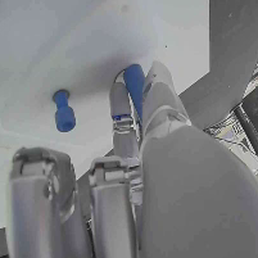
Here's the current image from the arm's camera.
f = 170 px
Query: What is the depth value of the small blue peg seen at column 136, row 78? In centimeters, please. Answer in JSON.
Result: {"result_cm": 12.9}
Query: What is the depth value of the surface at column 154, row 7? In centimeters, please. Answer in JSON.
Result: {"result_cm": 10.3}
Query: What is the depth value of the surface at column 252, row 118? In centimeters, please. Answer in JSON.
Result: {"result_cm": 113.0}
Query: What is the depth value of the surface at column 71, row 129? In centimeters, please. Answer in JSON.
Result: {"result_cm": 11.7}
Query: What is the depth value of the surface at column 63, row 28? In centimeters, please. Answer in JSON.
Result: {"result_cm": 8.8}
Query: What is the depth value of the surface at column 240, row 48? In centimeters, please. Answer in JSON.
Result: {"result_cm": 20.5}
